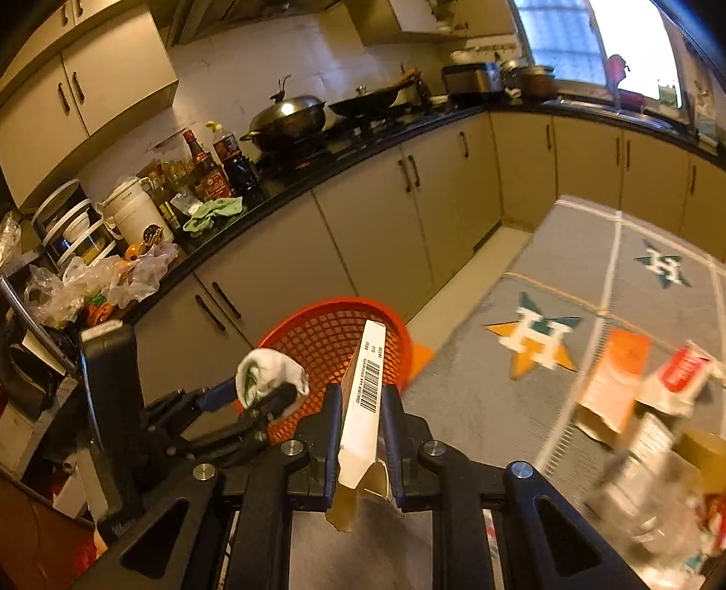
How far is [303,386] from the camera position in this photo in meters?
0.214

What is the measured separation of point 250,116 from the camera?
3.285 ft

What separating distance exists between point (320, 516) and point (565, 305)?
1.031 feet

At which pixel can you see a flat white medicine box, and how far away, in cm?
(365, 392), 11.9 cm

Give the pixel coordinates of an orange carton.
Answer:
[617, 382]

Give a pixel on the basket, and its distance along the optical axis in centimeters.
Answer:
(336, 340), 40.1 centimeters

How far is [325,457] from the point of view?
3.03 inches

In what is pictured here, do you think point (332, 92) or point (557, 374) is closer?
point (557, 374)

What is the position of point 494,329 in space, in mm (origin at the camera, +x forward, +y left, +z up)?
(266, -132, -33)

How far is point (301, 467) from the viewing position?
7.3cm

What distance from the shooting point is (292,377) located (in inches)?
8.20

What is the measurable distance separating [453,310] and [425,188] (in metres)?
0.559

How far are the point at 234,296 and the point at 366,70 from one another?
1.436 metres

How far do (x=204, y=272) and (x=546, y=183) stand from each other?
62.33 inches

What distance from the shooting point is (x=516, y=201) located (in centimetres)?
144.3

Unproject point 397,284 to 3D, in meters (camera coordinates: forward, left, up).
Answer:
(1.143, -0.136, 0.044)

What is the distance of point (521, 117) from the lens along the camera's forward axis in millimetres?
1077

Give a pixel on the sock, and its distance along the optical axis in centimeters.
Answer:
(269, 375), 19.7 centimeters

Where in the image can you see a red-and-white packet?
[681, 368]

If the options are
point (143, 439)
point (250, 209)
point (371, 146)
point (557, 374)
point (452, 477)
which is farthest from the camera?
point (371, 146)

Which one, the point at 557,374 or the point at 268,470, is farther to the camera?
the point at 557,374

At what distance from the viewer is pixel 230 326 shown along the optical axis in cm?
73.0
